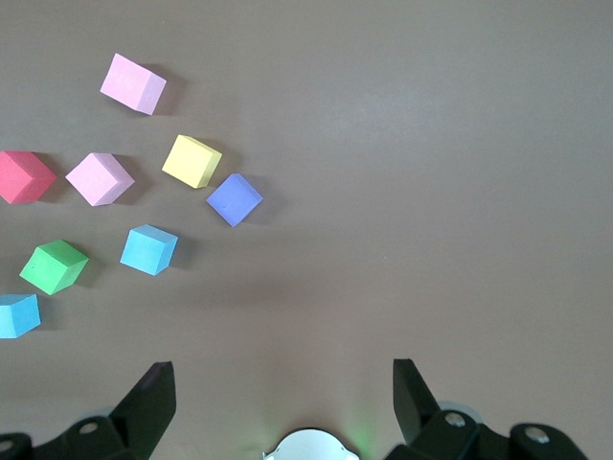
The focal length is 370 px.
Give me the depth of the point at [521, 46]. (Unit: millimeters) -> approx. 589 millimeters
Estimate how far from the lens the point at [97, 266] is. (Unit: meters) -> approx. 0.669 meters
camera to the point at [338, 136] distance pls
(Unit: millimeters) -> approx. 620 millimeters
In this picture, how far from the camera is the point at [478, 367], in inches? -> approx. 27.1 inches
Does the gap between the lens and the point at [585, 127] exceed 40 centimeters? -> yes
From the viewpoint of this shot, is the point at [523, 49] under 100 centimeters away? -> yes
